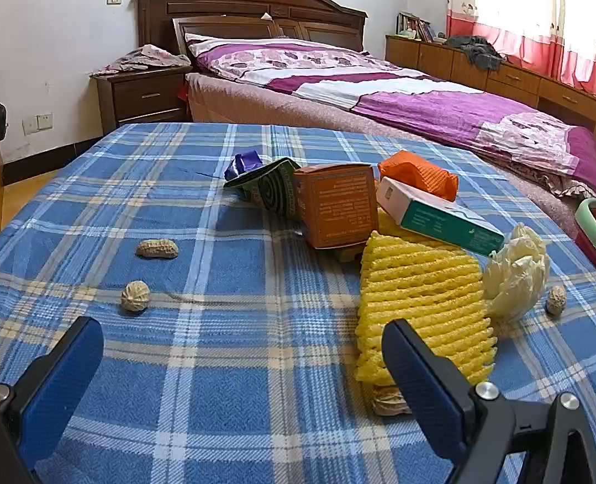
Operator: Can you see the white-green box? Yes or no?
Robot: yes
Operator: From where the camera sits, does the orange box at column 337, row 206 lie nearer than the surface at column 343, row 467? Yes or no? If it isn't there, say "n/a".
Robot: no
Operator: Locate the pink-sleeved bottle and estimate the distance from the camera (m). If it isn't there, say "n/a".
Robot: n/a
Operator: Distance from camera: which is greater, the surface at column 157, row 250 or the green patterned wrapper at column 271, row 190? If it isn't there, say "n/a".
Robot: the green patterned wrapper at column 271, row 190
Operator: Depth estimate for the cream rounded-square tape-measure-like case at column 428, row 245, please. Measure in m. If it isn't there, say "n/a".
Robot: n/a
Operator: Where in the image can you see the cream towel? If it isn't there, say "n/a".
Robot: n/a
